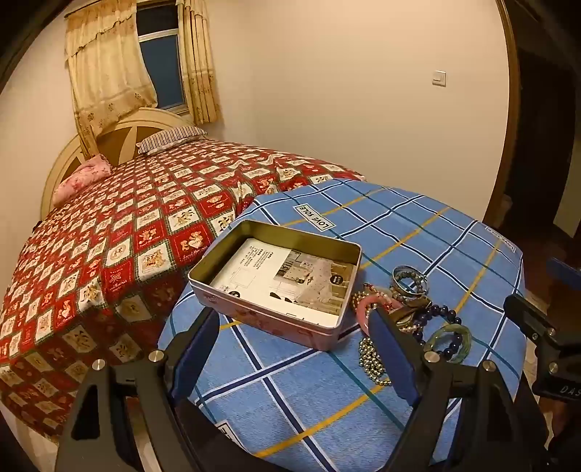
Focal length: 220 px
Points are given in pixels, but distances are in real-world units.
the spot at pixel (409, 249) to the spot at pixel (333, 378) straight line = 26.0 cm
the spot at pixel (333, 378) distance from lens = 20.2 cm
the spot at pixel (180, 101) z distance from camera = 168.9 cm
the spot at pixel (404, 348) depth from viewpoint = 7.2 cm
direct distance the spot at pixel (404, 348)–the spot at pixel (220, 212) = 50.5 cm
